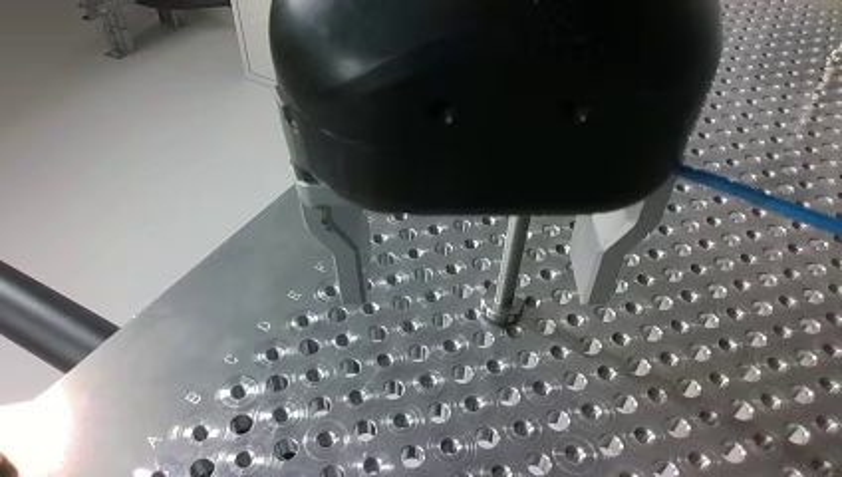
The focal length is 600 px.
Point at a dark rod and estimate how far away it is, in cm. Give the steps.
Position in the image: (48, 322)
Edge pixels: (28, 350), (59, 295)
Span in the image = sqrt((59 - 28)^2 + (350 - 295)^2) = 63 px
Physical span ≈ 2.9 cm
Distance from the camera = focal length * physical span / span in the image = 600 * 2.9 / 63 = 27.6 cm
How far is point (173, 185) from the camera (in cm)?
141.9
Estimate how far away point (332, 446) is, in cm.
21.8
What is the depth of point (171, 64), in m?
1.810
